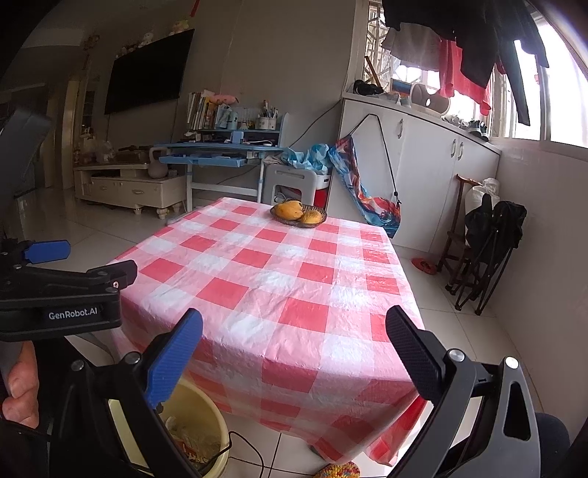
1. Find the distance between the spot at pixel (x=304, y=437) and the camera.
Approx. 303mm.
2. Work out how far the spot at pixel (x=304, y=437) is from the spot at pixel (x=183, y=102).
Approx. 2186mm.
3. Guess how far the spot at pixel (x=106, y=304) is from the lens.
Approx. 77mm.
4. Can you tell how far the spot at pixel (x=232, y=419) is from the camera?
Approx. 446mm.
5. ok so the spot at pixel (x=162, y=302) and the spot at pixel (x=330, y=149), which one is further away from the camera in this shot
The spot at pixel (x=330, y=149).
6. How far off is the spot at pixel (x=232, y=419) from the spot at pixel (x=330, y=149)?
Approx. 1349mm.
